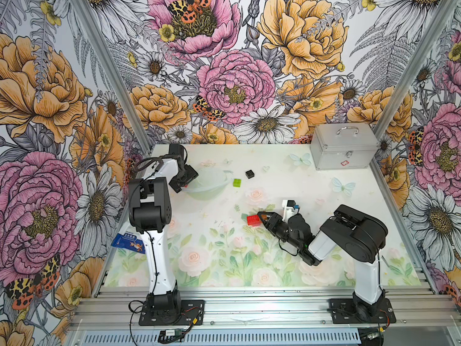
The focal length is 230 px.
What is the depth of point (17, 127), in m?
0.569
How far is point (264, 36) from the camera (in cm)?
86.3
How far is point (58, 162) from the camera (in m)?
0.689
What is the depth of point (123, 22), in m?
0.822
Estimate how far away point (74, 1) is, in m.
0.743
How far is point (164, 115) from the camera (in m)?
1.132
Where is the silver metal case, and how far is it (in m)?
(343, 146), 1.053 m
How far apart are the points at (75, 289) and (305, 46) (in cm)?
116.0
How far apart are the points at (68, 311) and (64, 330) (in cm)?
5.1
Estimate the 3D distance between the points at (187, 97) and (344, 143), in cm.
73.6
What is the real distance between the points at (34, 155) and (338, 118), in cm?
115.4
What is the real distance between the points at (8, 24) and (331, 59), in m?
0.970
